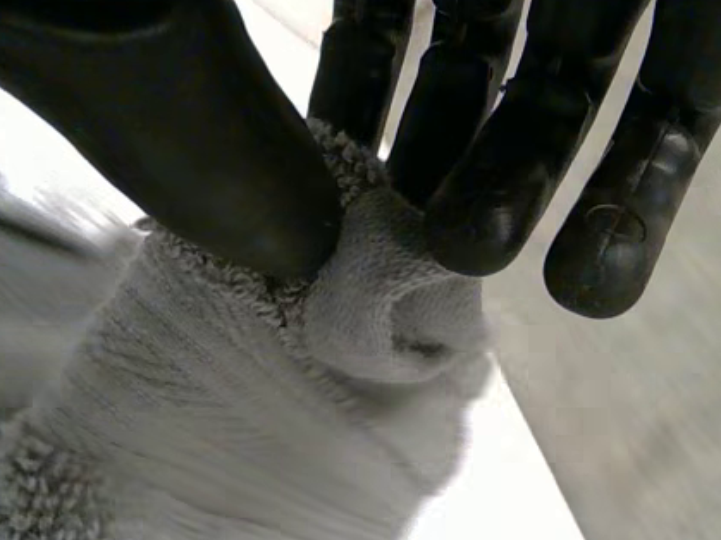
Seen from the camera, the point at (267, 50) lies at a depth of 28.6 in.
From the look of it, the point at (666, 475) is 23.6 in from the camera.
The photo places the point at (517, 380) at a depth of 27.7 in.
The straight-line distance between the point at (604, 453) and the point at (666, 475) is 2.3 in.
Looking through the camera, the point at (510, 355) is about 28.1 in away.
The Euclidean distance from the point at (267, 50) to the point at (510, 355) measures 16.1 in.
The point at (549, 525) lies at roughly 22.6 in from the camera.
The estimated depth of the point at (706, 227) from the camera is 24.7 in.
